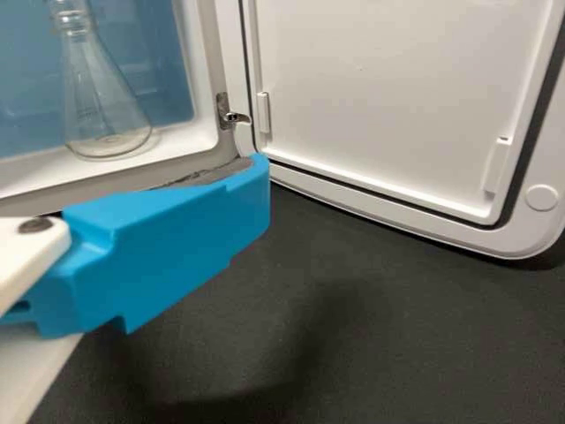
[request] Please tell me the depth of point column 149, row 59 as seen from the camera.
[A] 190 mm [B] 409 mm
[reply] B
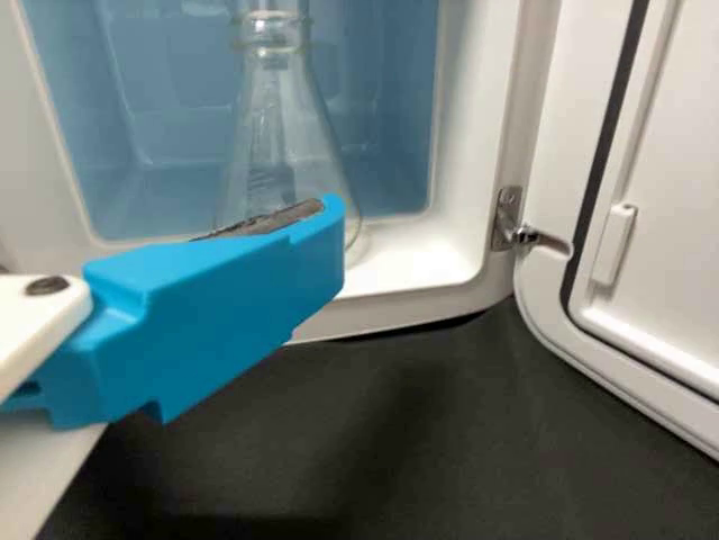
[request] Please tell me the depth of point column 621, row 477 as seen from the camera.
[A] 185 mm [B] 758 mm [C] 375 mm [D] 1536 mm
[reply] A
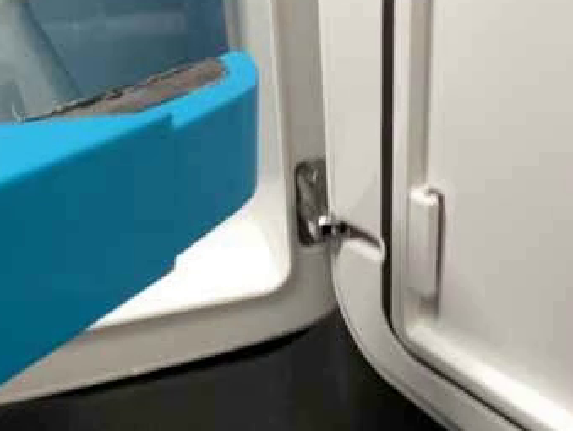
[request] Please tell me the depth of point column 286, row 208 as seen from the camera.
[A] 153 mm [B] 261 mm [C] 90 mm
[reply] B
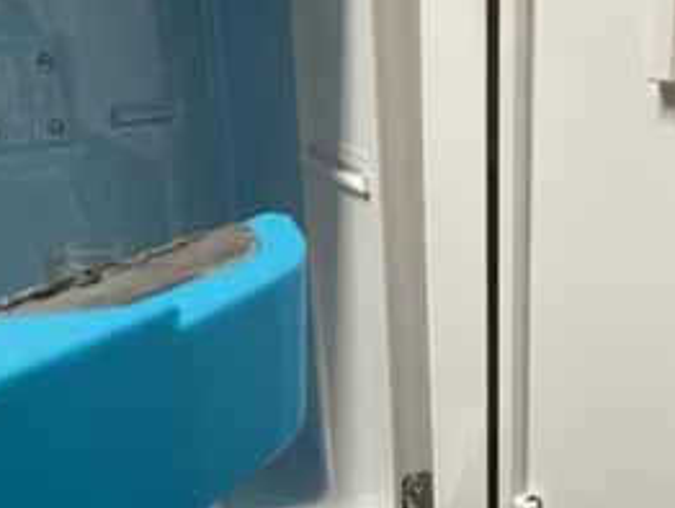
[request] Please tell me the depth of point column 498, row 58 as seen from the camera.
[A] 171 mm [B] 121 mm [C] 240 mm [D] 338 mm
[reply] D
